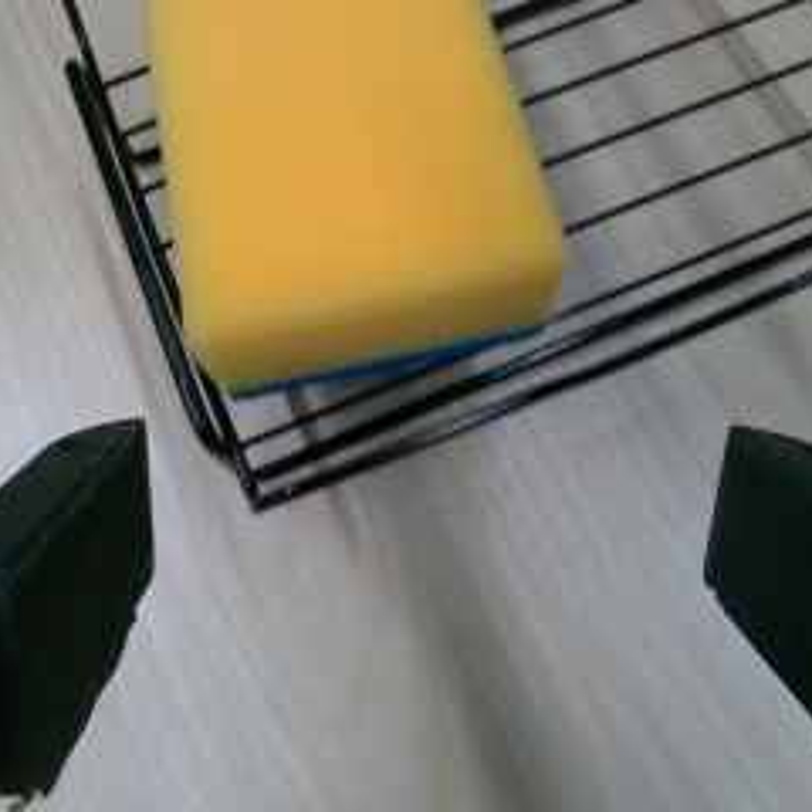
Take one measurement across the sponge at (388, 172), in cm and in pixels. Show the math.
Real span ≈ 6.8 cm
Opposite edges: (172, 199), (531, 155)
Span in the image = √((531 − 172)² + (199 − 155)²) = 362 px
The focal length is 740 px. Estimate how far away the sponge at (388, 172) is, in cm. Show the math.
Depth = focal length × real span / span in the image = 740 × 6.8 / 362 = 13.9 cm
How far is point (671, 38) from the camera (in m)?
0.223
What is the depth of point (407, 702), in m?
0.172
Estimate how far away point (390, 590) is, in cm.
18.0
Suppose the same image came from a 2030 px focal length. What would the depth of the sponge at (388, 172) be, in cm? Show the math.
Depth = focal length × real span / span in the image = 2030 × 6.8 / 362 = 38.1 cm
